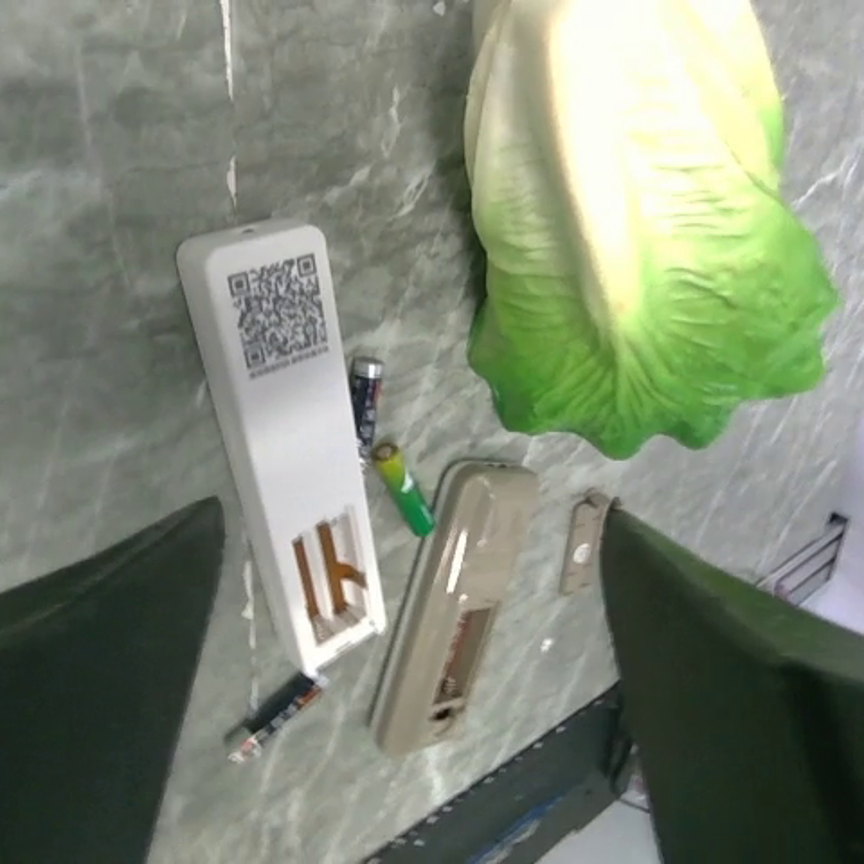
In this photo, of the beige case at [486, 499] and the dark battery at [366, 369], the more distant one is the beige case.
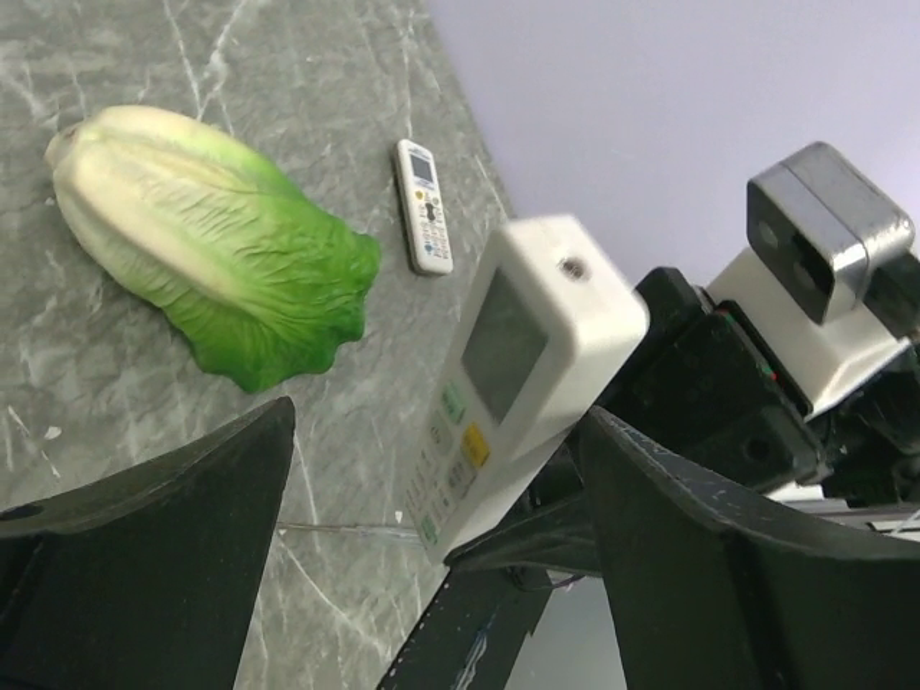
In this photo, of the pale-stemmed green toy cabbage and the white remote control at [429, 245], the more distant one is the white remote control.
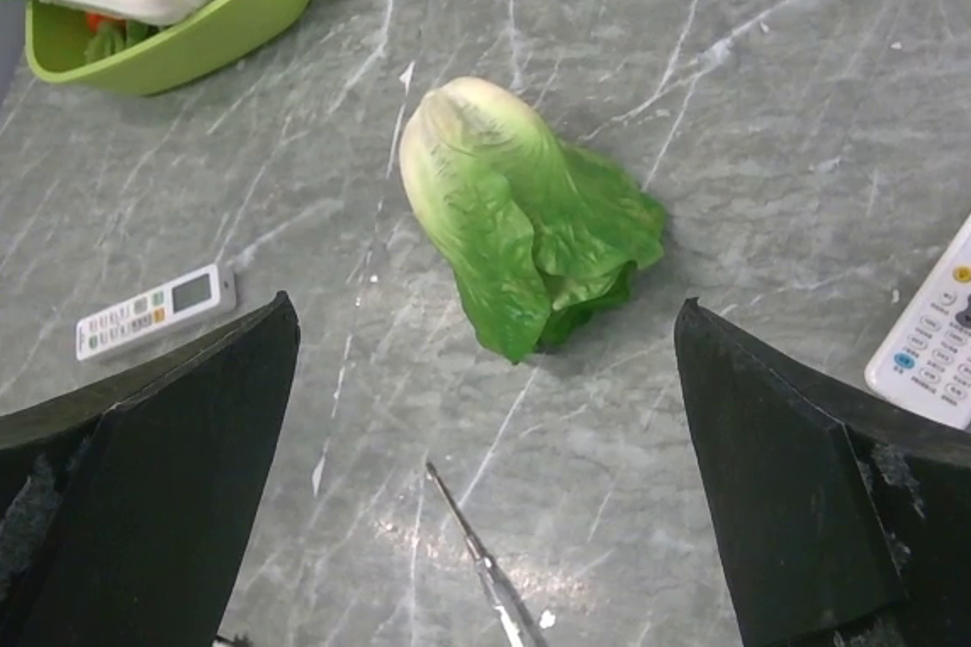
In this photo, of the white remote control at [201, 294] and the pale-stemmed green toy cabbage at [540, 226], the more distant one is the white remote control.
